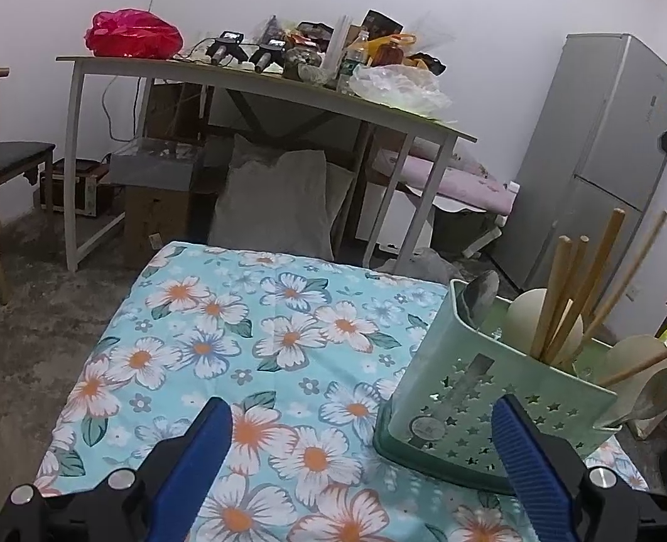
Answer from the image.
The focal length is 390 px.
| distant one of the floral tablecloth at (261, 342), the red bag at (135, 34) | red bag |
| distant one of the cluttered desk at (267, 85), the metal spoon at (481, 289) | cluttered desk |
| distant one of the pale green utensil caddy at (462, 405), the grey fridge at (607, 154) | grey fridge |
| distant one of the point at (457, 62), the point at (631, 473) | point at (457, 62) |
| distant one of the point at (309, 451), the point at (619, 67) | point at (619, 67) |
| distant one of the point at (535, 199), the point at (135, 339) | point at (535, 199) |
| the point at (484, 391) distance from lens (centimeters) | 22.7 |
